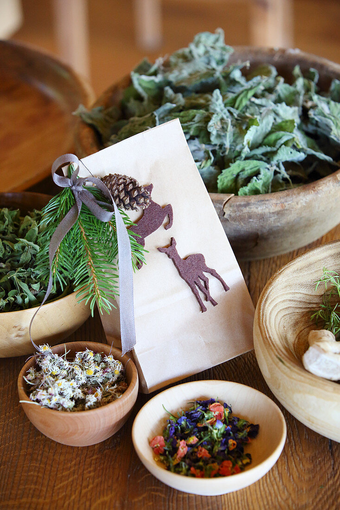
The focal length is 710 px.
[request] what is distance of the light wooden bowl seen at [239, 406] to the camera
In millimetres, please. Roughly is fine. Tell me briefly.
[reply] Close to 532 millimetres.
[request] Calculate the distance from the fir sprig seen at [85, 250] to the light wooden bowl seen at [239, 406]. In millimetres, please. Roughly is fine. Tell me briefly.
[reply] Roughly 169 millimetres.
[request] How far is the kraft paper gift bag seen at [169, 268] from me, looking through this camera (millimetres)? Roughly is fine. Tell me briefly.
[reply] Roughly 578 millimetres from the viewpoint.
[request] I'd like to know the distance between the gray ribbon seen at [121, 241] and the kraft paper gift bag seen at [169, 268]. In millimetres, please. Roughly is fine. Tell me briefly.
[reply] Roughly 59 millimetres.
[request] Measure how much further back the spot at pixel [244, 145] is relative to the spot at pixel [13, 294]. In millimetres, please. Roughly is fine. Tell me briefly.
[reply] The spot at pixel [244, 145] sits 87 millimetres further back.
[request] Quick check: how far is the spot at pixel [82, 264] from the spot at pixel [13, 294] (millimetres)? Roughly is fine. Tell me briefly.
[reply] Looks like 64 millimetres.
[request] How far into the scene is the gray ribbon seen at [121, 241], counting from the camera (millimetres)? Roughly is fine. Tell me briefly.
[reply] 537 millimetres, roughly.
